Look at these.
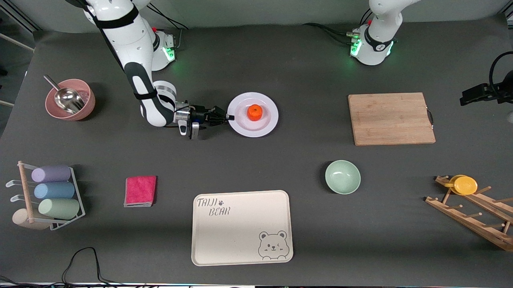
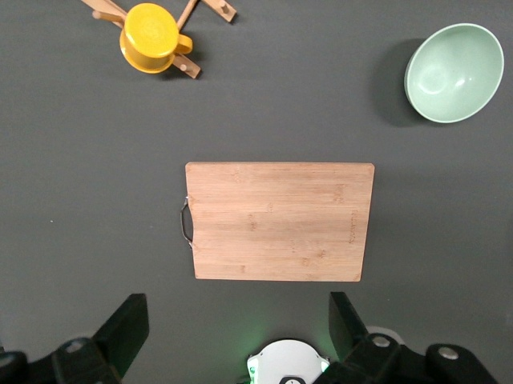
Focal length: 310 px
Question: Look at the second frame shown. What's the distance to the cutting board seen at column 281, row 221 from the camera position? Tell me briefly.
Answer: Close to 57.8 cm.

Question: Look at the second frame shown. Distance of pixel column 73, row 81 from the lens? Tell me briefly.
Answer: Estimated at 51.8 cm.

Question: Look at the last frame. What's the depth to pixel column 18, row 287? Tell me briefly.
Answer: About 66.2 cm.

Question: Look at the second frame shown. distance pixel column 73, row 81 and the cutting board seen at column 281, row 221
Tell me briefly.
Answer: It comes to 43.1 cm.

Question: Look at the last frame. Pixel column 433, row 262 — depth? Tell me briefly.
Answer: Estimated at 60.9 cm.

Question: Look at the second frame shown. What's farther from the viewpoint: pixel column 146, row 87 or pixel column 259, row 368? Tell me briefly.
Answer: Pixel column 259, row 368 is deeper.

